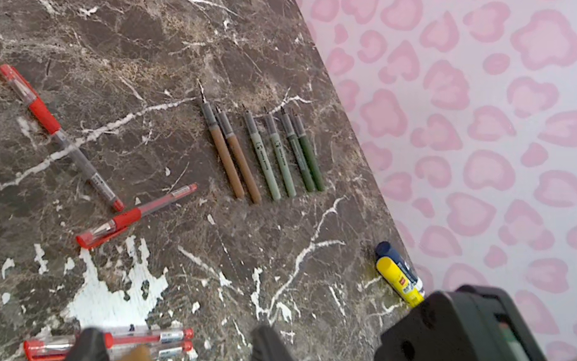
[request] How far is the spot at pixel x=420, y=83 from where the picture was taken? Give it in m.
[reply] The spot at pixel x=420, y=83 sits about 0.859 m away.
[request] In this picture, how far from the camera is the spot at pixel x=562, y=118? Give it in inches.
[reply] The spot at pixel x=562, y=118 sits about 31.0 in away.
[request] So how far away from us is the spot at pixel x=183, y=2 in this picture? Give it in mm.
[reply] Its depth is about 535 mm.
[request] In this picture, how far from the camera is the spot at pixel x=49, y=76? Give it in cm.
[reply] The camera is 32.8 cm from the spot at pixel x=49, y=76.
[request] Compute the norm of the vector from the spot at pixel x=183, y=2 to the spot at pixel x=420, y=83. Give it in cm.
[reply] About 49.5 cm apart.
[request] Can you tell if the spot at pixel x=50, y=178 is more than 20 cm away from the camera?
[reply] yes
